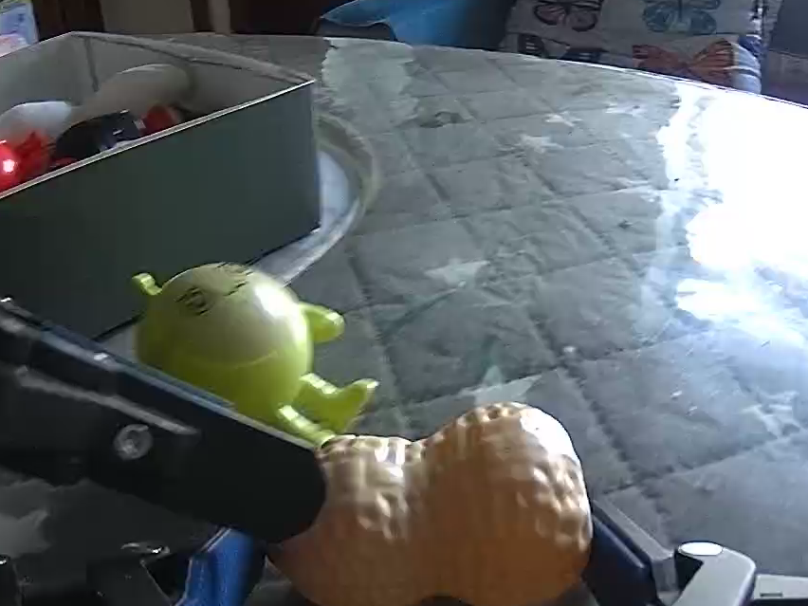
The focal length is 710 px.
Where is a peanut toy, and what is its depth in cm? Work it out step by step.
Pixel: (454, 514)
Edge pixels: (283, 541), (586, 495)
Size in the image = sqrt((586 - 283)^2 + (541 - 495)^2) = 306 px
True size: about 5.7 cm
Distance = focal length * true size / size in the image = 710 * 5.7 / 306 = 13.2 cm
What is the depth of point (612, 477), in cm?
18.8
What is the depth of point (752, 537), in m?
0.168
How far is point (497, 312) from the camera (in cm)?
25.2
